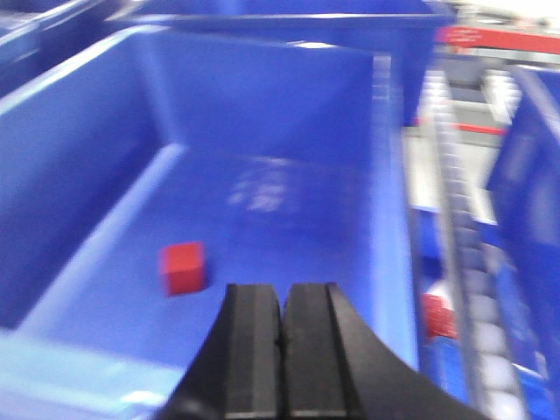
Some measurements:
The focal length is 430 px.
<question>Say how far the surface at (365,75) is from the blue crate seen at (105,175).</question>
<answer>13.5 in</answer>
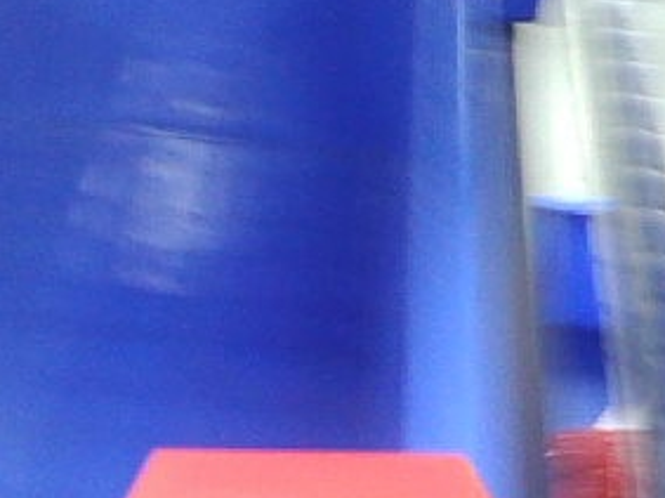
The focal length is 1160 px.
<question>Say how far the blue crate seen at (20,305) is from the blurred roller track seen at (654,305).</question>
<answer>12.1 in</answer>
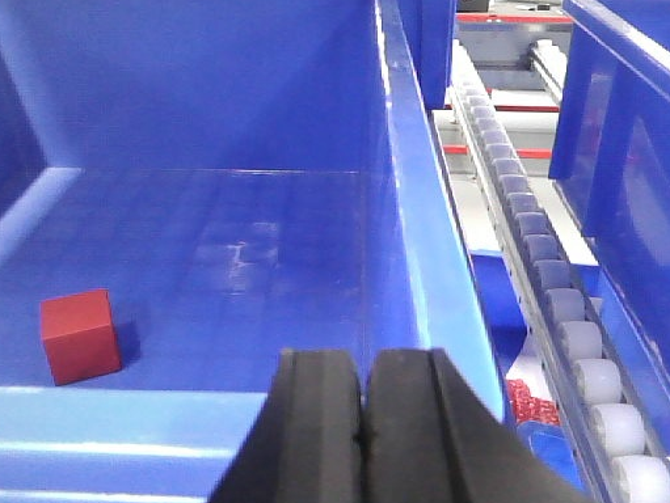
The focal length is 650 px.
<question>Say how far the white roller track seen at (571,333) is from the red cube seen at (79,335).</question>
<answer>11.8 in</answer>
